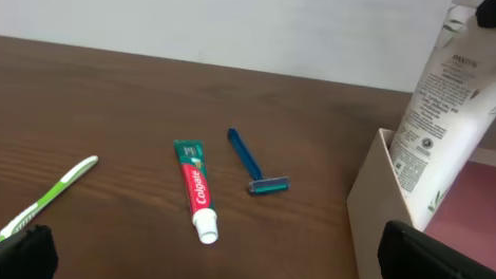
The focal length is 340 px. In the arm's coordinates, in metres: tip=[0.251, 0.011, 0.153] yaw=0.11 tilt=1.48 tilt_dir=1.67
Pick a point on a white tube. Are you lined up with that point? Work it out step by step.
White tube: pixel (482, 58)
Where the gripper would land if lowered vertically: below the picture
Error right in the picture: about 0.174 m
Error up in the picture: about 0.144 m
Picture right, in the arm's axes = (cos(yaw), sin(yaw)) = (cos(0.11), sin(0.11)) = (0.994, 0.110)
Picture up, in the arm's axes = (-sin(yaw), cos(yaw)) = (-0.110, 0.994)
Move = error right * picture right + error up * picture up = 0.174 * (0.994, 0.110) + 0.144 * (-0.110, 0.994) = (0.157, 0.162) m
Target = tip + move = (0.251, 0.011) + (0.157, 0.162) = (0.408, 0.173) m
Length of the move = sqrt(0.157^2 + 0.162^2) = 0.226 m
Lined up (within 0.02 m)? 0.226 >= 0.02, so no
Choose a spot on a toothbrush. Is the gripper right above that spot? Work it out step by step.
Toothbrush: pixel (83, 166)
Where the gripper would land if lowered vertically: below the picture
Error right in the picture: about -0.110 m
Error up in the picture: about 0.208 m
Picture right, in the arm's axes = (cos(yaw), sin(yaw)) = (cos(0.11), sin(0.11)) = (0.994, 0.110)
Picture up, in the arm's axes = (-sin(yaw), cos(yaw)) = (-0.110, 0.994)
Move = error right * picture right + error up * picture up = -0.110 * (0.994, 0.110) + 0.208 * (-0.110, 0.994) = (-0.132, 0.195) m
Target = tip + move = (0.251, 0.011) + (-0.132, 0.195) = (0.119, 0.206) m
Length of the move = sqrt((-0.132)^2 + 0.195^2) = 0.235 m
Lined up (within 0.02 m)? 0.235 >= 0.02, so no
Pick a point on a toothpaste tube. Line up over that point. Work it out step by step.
Toothpaste tube: pixel (189, 148)
Where the gripper would land if lowered vertically: below the picture
Error right in the picture: about -0.004 m
Error up in the picture: about 0.251 m
Picture right, in the arm's axes = (cos(yaw), sin(yaw)) = (cos(0.11), sin(0.11)) = (0.994, 0.110)
Picture up, in the arm's axes = (-sin(yaw), cos(yaw)) = (-0.110, 0.994)
Move = error right * picture right + error up * picture up = -0.004 * (0.994, 0.110) + 0.251 * (-0.110, 0.994) = (-0.032, 0.249) m
Target = tip + move = (0.251, 0.011) + (-0.032, 0.249) = (0.219, 0.260) m
Length of the move = sqrt((-0.032)^2 + 0.249^2) = 0.251 m
Lined up before the move (within 0.02 m)? 0.251 >= 0.02, so no
